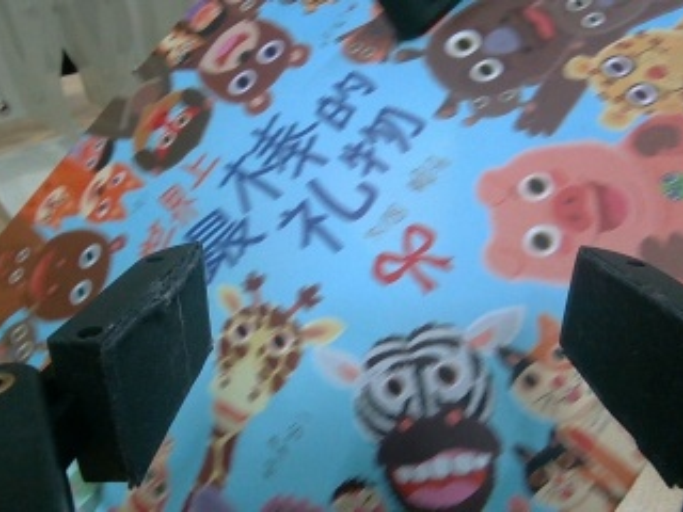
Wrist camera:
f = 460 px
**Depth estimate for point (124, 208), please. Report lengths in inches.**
8.0 inches

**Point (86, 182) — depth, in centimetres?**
21.7 centimetres

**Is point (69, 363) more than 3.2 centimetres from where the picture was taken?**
Yes

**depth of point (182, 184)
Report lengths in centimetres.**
19.5 centimetres

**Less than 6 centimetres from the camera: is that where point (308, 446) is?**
No

